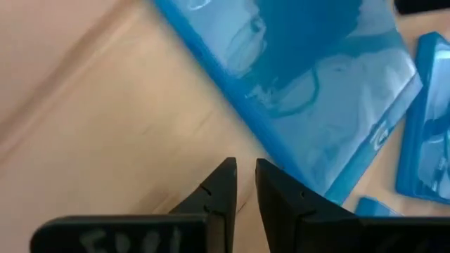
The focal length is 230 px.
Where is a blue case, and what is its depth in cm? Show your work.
Position in the image: (424, 169)
Endpoints: (422, 36), (422, 197)
Size in the image = 197 - 36 = 161 px
Actual size ≈ 13.9 cm
Depth = focal length × actual size / size in the image = 230 × 13.9 / 161 = 19.9 cm
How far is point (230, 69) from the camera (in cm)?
11.5
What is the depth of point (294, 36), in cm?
12.9
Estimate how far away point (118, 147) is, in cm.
10.4
